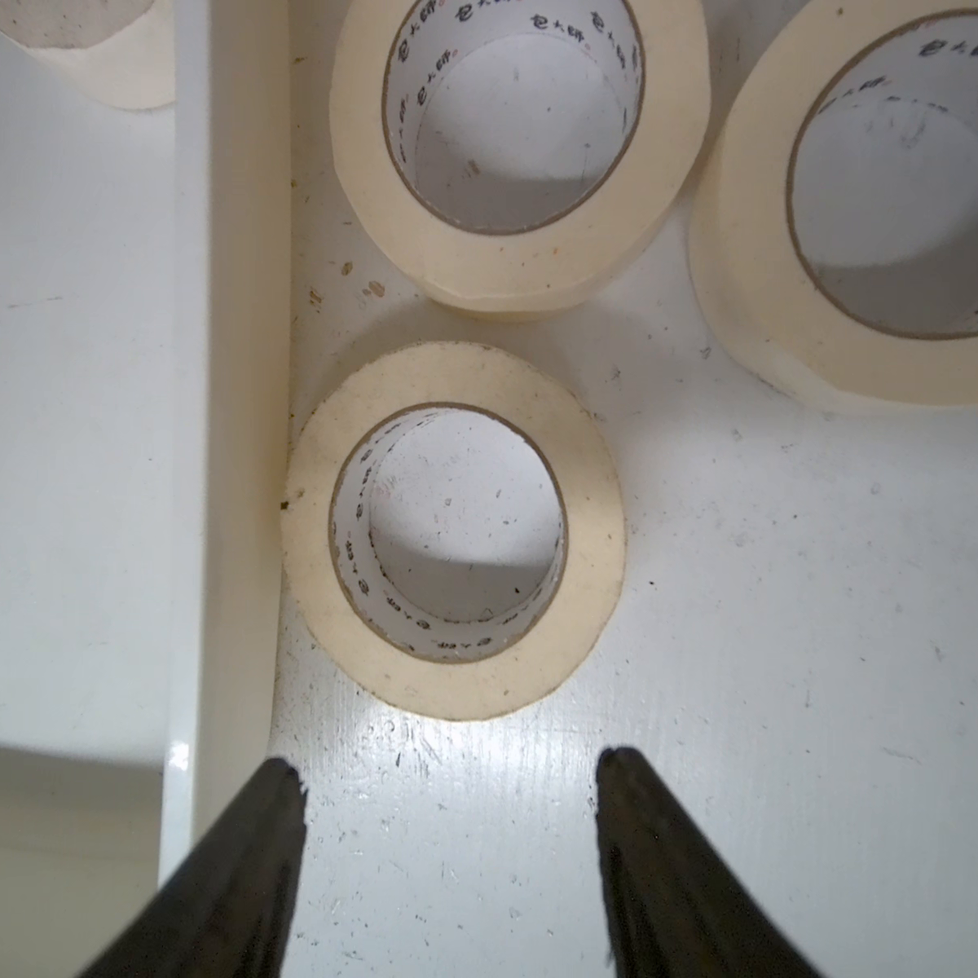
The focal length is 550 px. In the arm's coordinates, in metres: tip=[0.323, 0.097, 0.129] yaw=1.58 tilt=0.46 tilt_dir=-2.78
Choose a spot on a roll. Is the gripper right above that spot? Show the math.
Roll: pixel (593, 542)
Going straight down, the gripper lands at: (496, 637)
Error right in the image ≈ 0.030 m
Error up in the image ≈ 0.032 m
Image right, in the arm's axes = (cos(yaw), sin(yaw)) = (cos(1.58), sin(1.58)) = (-0.009, 1.000)
Image up, in the arm's axes = (-sin(yaw), cos(yaw)) = (-1.000, -0.009)
Move = error right * image right + error up * image up = 0.030 * (-0.009, 1.000) + 0.032 * (-1.000, -0.009) = (-0.032, 0.030) m
New position = tip + move = (0.323, 0.097) + (-0.032, 0.030) = (0.291, 0.127) m
Length of the move = sqrt((-0.032)^2 + 0.030^2) = 0.044 m
Lined up (within 0.02 m)? 0.044 >= 0.02, so no
